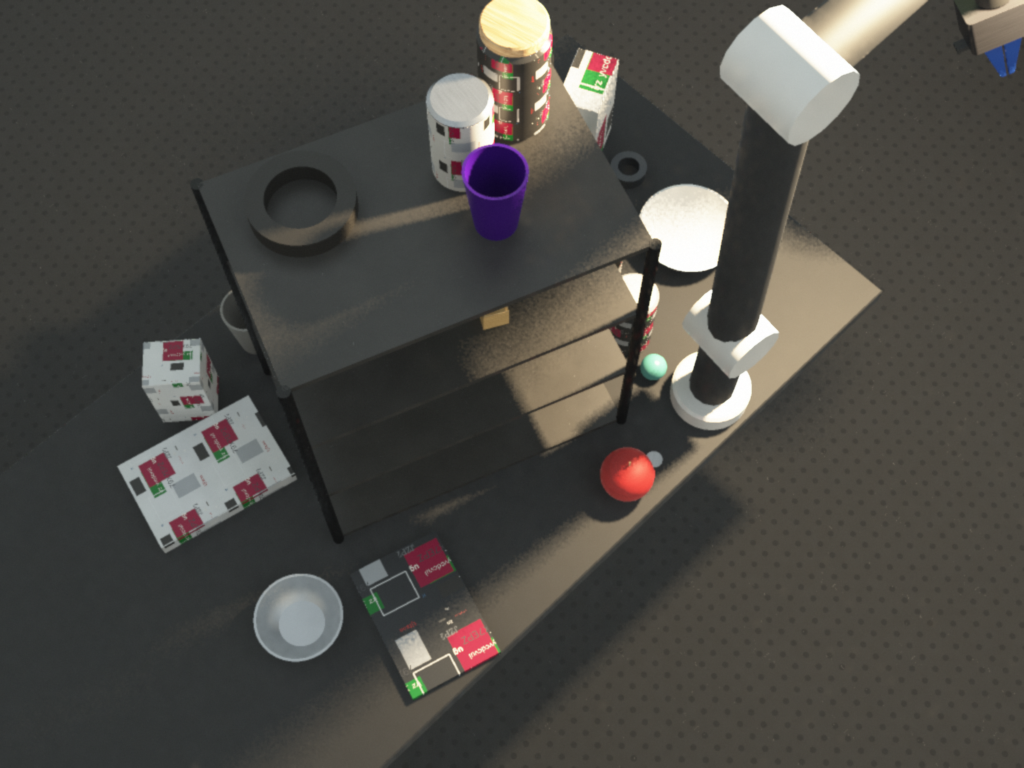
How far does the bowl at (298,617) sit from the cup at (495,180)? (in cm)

About 65 cm.

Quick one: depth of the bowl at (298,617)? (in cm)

About 167 cm.

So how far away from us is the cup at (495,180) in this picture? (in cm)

About 135 cm.

